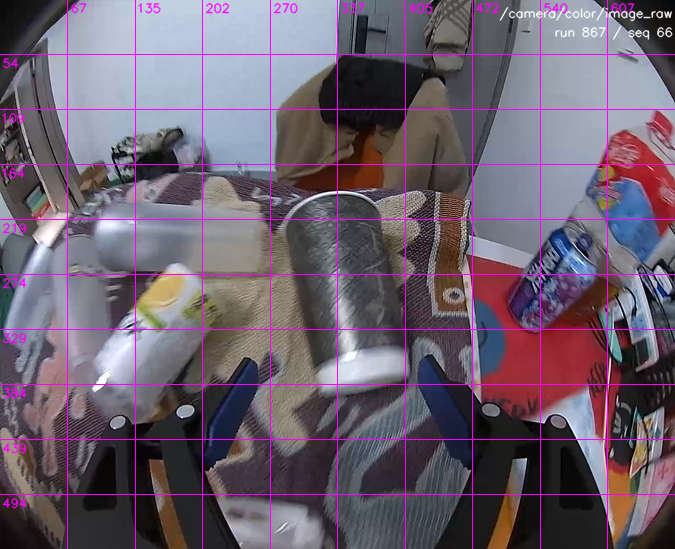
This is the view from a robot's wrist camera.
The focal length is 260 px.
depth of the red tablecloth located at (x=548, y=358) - 0.21 m
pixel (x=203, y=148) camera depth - 1.41 m
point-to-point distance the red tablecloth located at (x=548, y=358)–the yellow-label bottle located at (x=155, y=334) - 0.36 m
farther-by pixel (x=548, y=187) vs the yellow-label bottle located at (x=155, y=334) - 0.54 m
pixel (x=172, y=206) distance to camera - 0.21 m
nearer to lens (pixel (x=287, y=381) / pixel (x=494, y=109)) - pixel (x=287, y=381)
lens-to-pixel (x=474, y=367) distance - 0.19 m
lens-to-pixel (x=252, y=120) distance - 1.27 m
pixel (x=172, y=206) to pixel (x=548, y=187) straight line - 1.12 m
